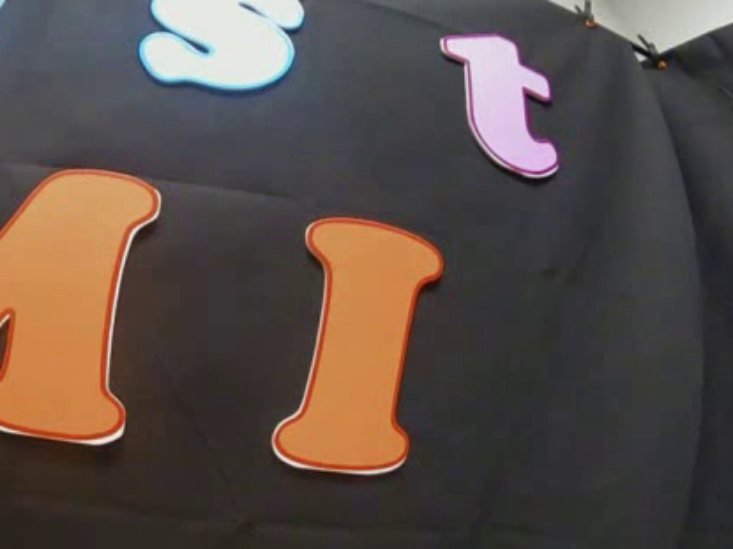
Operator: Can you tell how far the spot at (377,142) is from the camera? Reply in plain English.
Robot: In this image, the depth of the spot at (377,142) is roughly 68.6 cm.
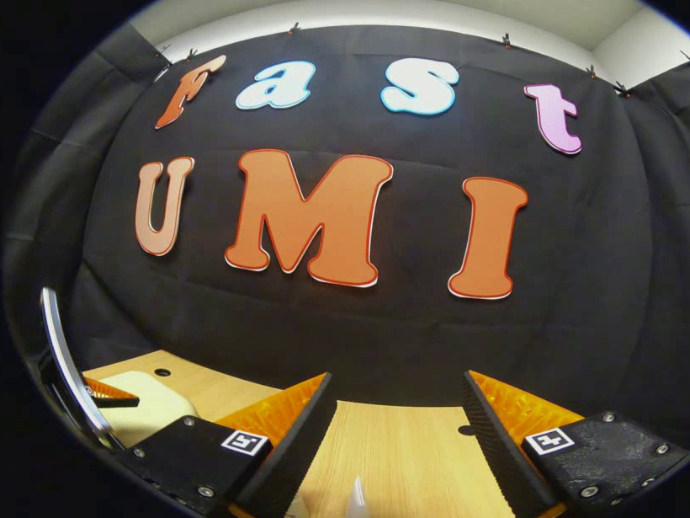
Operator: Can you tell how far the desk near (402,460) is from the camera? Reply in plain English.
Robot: In this image, the depth of the desk near (402,460) is roughly 38.9 cm.
